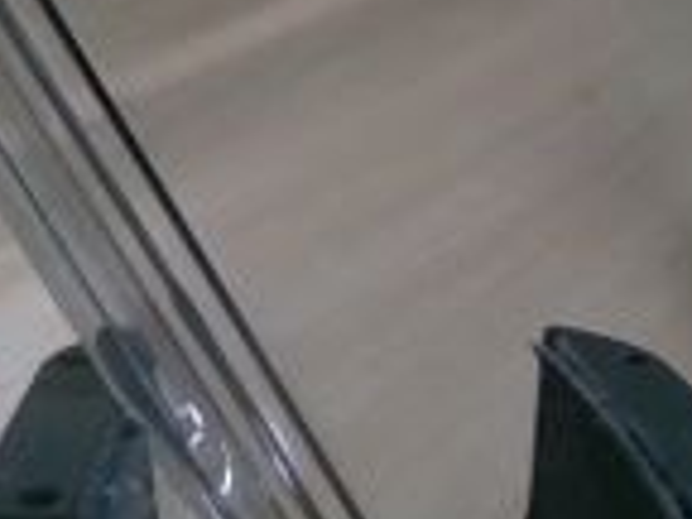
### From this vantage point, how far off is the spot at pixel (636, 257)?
21.0 centimeters

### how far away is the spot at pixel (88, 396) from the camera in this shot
8.9 centimeters

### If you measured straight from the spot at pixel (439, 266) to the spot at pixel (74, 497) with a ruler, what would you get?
11.5 centimeters

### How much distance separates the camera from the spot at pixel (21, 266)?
13.5 centimeters

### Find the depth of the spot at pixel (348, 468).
14.7 centimeters

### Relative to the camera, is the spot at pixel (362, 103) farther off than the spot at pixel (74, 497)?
Yes

